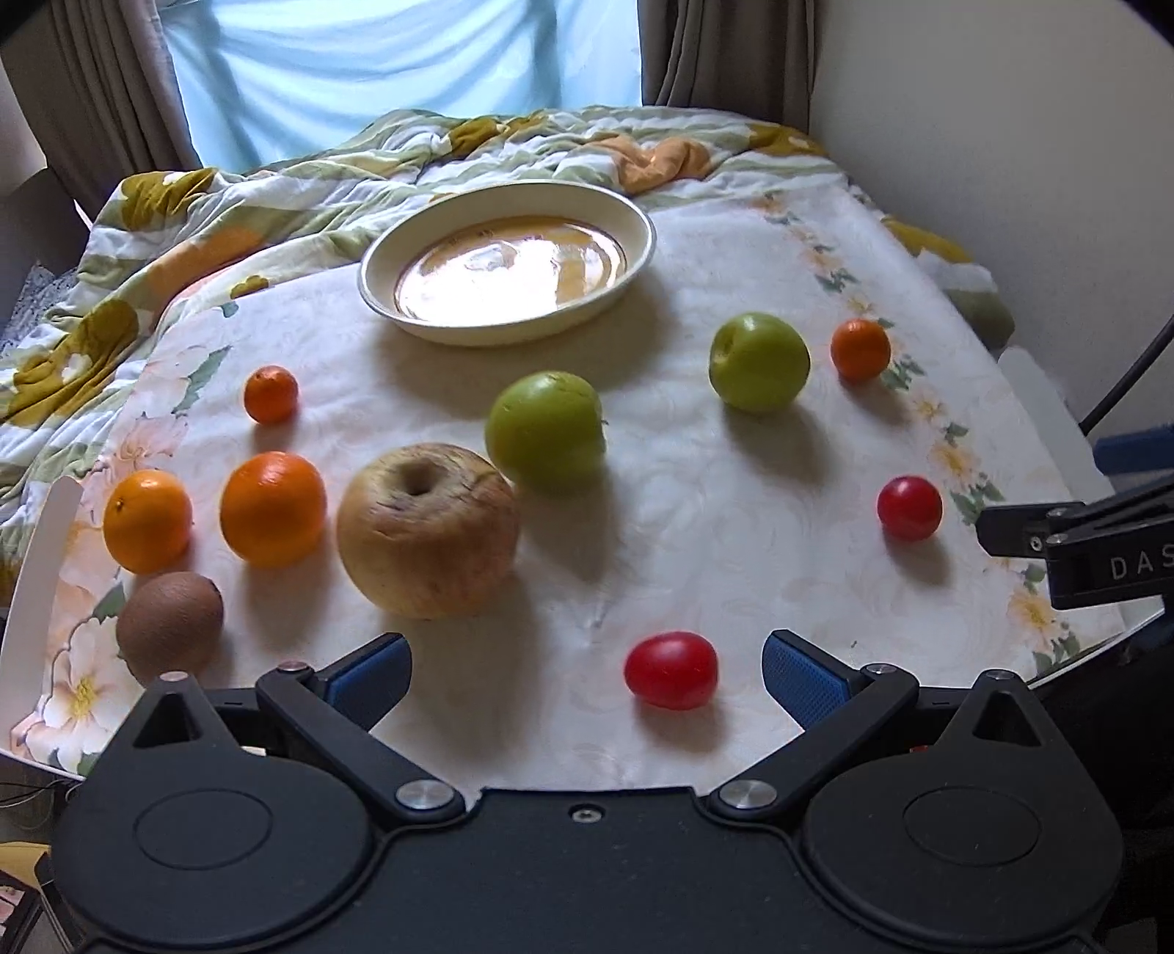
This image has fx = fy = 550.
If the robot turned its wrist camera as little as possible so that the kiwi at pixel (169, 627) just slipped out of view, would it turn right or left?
right

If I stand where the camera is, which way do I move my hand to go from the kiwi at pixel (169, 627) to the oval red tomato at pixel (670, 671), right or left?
right

